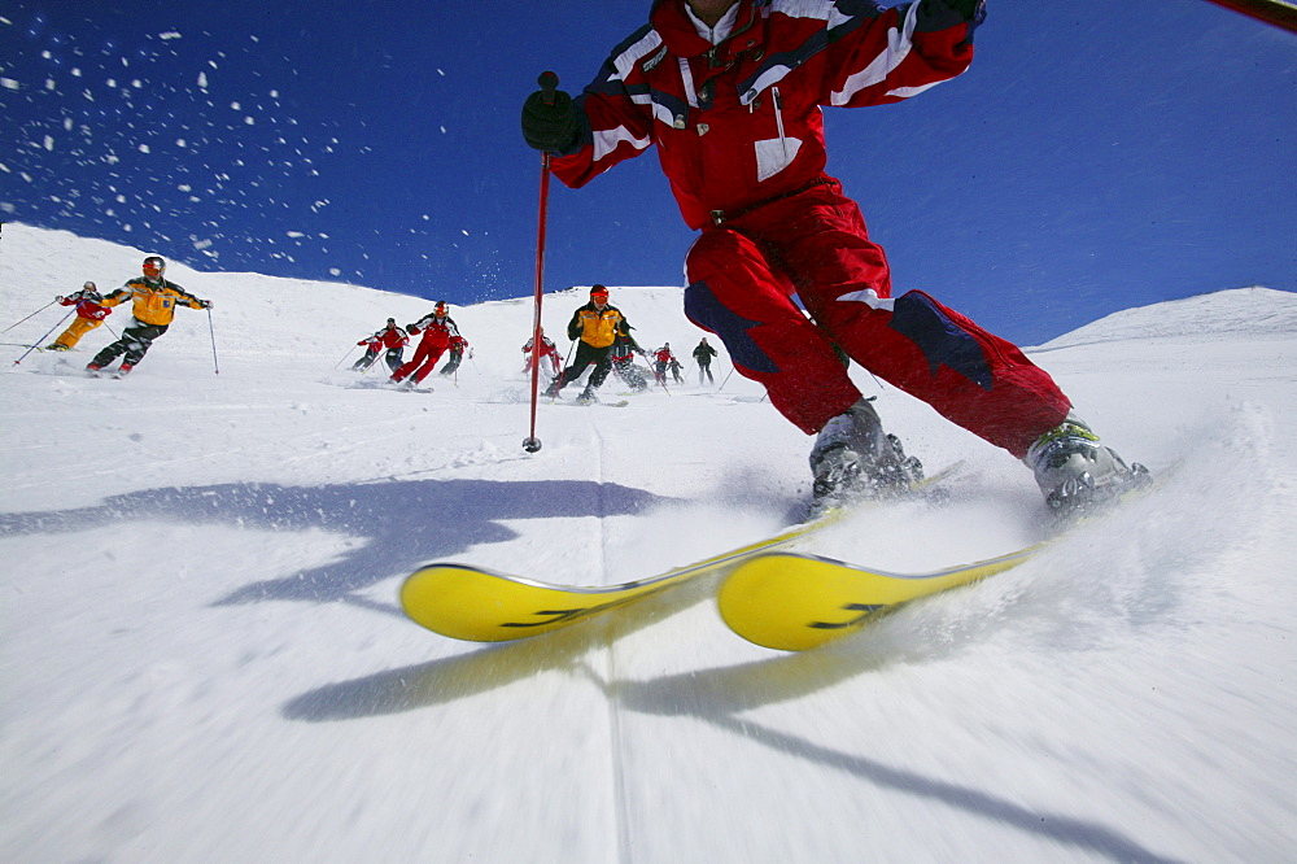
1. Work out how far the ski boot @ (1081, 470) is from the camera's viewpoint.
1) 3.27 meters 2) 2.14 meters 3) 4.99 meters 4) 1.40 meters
4)
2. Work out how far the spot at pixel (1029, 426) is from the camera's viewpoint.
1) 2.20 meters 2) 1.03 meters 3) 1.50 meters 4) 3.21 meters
3)
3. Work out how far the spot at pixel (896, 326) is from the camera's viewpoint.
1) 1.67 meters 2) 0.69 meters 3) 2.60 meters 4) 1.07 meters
1)
